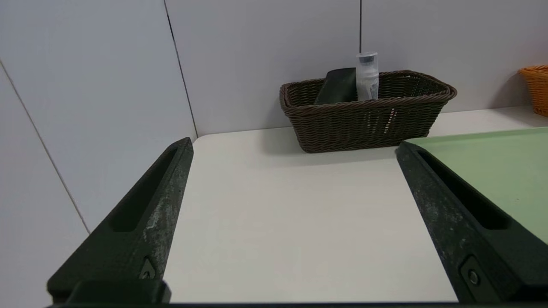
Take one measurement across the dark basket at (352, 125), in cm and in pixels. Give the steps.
True size ≈ 25.5 cm
Opposite edges: (289, 119), (446, 103)
Size in pixels = √((446 - 289)² + (119 - 103)²) = 158 px
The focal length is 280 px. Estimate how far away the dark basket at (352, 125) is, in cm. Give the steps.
Depth = focal length × true size / size in pixels = 280 × 25.5 / 158 = 45.2 cm
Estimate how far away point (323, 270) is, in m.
0.277
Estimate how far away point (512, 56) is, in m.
0.578
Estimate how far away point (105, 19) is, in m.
0.378
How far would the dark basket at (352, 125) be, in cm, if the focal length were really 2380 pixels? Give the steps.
Depth = focal length × true size / size in pixels = 2380 × 25.5 / 158 = 384.1 cm
